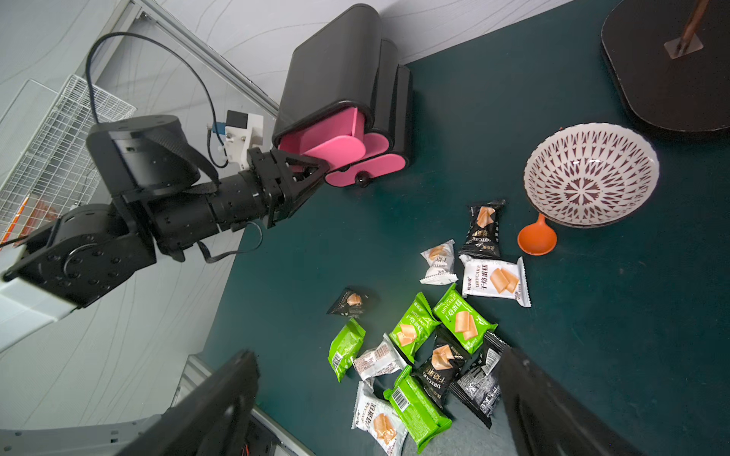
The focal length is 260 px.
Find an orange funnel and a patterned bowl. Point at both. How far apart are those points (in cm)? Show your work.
Orange funnel: at (537, 238), depth ≈ 32.8 cm
Patterned bowl: at (592, 177), depth ≈ 30.7 cm
Difference in the image plane ≈ 8.7 cm
Depth difference = 32.8 − 30.7 = 2.1 cm
Total distance = √(difference in the image plane² + depth difference²) = √(8.7² + 2.1²) = 8.9 cm
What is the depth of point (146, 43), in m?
0.59
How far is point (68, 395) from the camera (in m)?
0.54
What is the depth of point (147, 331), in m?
0.63
